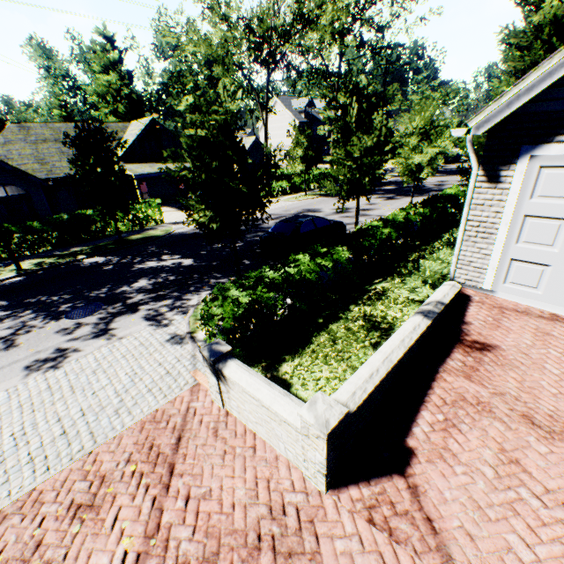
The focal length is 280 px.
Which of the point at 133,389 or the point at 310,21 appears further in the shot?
the point at 310,21

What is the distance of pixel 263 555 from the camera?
10.7 ft

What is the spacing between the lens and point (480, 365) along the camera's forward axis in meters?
5.06

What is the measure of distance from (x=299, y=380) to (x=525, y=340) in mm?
4474

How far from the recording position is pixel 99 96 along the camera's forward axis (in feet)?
174

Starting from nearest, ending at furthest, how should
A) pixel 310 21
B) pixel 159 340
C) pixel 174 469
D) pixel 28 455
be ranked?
pixel 174 469, pixel 28 455, pixel 159 340, pixel 310 21

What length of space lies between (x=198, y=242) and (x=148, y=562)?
1430 centimetres

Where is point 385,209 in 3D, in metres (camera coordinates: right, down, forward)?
(7.69, -5.40, 20.94)

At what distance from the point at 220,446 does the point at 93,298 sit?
28.6 feet

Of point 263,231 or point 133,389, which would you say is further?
point 263,231

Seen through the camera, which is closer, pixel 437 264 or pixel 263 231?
pixel 437 264

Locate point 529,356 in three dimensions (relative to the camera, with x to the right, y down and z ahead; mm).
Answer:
(4489, 1352, 5121)

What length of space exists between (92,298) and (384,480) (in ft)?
36.7

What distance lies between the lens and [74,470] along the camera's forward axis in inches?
190

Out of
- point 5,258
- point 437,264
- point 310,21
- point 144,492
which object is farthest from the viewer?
point 310,21

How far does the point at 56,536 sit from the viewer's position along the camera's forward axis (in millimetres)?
3857

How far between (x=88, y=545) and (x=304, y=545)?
284 cm

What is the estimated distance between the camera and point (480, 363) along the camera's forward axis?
511 cm

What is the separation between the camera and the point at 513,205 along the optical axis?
18.6ft

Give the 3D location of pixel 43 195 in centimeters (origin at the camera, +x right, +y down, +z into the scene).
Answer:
(-1883, -686, 2228)

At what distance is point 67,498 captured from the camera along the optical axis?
436 cm

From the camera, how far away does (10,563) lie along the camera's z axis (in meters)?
3.64

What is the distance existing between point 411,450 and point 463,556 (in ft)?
3.83
